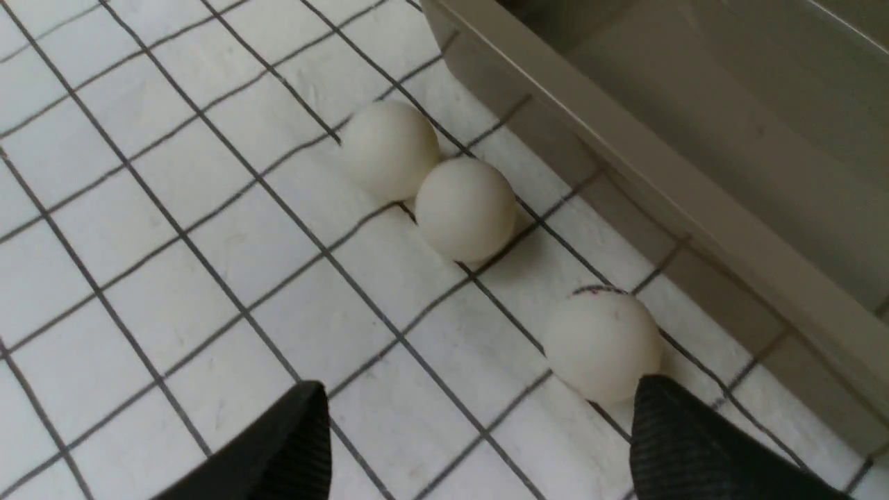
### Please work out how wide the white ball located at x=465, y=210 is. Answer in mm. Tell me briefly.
Edge to edge, the white ball located at x=465, y=210 spans 39 millimetres.

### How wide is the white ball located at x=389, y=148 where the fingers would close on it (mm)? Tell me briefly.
The white ball located at x=389, y=148 is approximately 38 millimetres in width.

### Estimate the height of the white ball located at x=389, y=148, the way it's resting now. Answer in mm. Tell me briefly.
As it sits, the white ball located at x=389, y=148 is 34 millimetres tall.

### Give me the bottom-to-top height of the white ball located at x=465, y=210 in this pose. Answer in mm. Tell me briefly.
The white ball located at x=465, y=210 stands 33 millimetres high.

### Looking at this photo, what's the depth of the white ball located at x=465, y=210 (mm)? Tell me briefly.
The z-distance from the camera to the white ball located at x=465, y=210 is 236 millimetres.

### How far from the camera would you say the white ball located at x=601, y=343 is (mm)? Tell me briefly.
The depth of the white ball located at x=601, y=343 is 208 millimetres.

